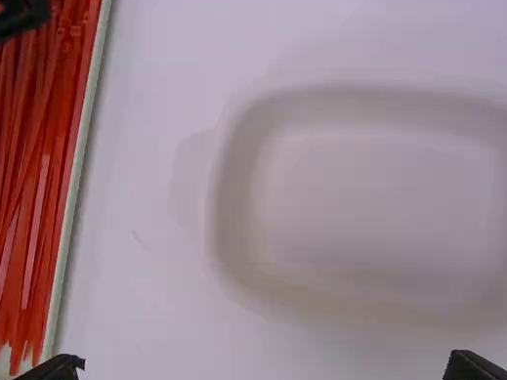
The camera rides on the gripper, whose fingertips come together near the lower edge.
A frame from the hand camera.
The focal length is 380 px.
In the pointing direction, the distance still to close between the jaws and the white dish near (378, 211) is 16 cm.
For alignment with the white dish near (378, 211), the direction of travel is right.
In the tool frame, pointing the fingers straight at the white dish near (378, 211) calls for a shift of 7 cm right and 2 cm down.
